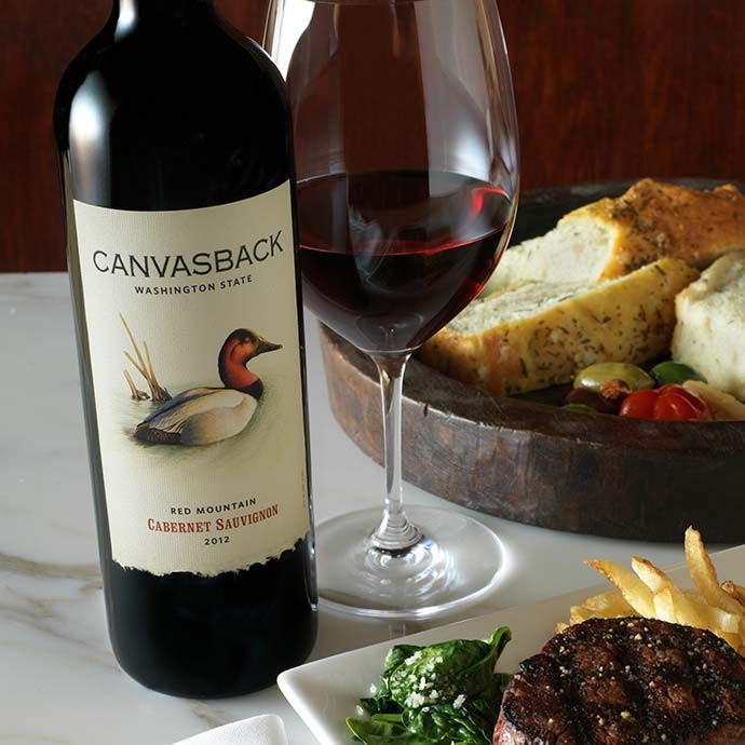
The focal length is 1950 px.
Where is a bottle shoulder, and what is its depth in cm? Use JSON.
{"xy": [173, 120], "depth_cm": 60.6}
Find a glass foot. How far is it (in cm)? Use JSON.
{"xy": [407, 571], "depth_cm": 74.4}
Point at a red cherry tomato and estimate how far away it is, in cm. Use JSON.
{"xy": [666, 405], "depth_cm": 81.9}
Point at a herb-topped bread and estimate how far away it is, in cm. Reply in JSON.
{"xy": [559, 328], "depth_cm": 89.1}
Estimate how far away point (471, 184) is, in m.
0.678
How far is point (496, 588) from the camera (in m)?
0.738
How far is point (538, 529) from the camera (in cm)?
77.2
